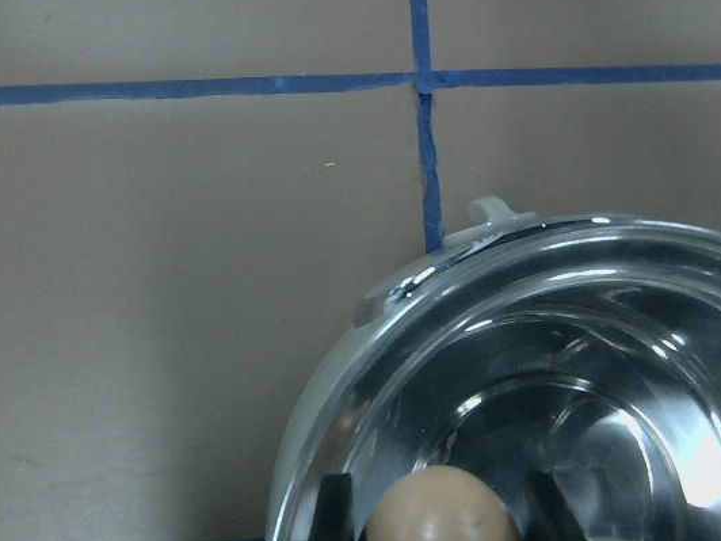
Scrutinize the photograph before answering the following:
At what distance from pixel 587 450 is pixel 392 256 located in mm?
136

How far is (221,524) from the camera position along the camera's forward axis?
12.16 inches

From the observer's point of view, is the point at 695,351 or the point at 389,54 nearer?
the point at 695,351

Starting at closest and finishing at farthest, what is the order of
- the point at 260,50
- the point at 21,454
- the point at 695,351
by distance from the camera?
the point at 695,351
the point at 21,454
the point at 260,50

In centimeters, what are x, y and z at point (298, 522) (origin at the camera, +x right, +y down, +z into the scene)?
(-1.8, 7.5, 18.6)

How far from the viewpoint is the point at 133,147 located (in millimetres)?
330

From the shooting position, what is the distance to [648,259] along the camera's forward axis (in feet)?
0.71

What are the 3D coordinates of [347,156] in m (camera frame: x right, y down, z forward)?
(-0.007, -0.061, 0.338)

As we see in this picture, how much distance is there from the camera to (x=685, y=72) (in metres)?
0.36

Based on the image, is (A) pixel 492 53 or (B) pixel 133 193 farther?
(A) pixel 492 53

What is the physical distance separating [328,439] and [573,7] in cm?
29.3

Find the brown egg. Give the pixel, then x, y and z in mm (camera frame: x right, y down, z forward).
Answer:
(446, 536), at (19, 58, 134)

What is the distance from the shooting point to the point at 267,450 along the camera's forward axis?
0.32 meters

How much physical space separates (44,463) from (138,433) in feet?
0.15

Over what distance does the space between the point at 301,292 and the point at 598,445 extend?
164mm

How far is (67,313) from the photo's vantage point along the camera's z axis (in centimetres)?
31.7

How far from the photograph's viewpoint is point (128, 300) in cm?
32.0

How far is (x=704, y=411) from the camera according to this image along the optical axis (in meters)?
0.27
